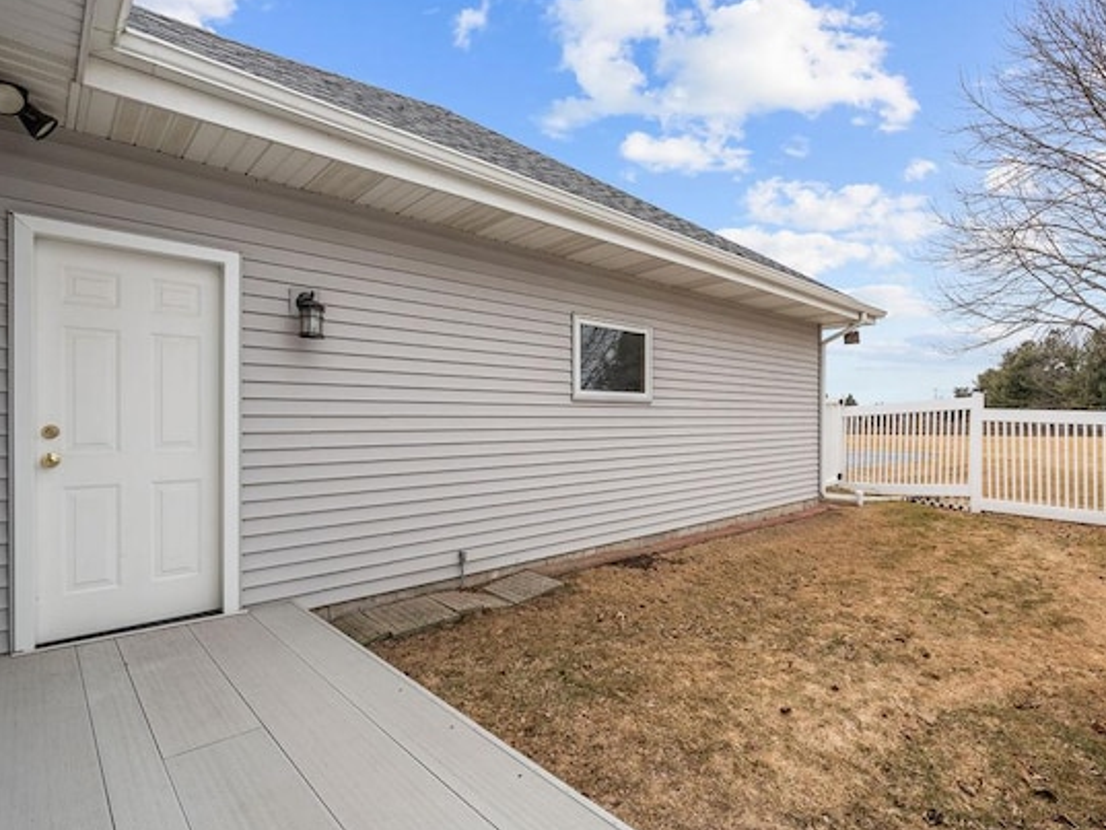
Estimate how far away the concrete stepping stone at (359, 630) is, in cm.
371.7
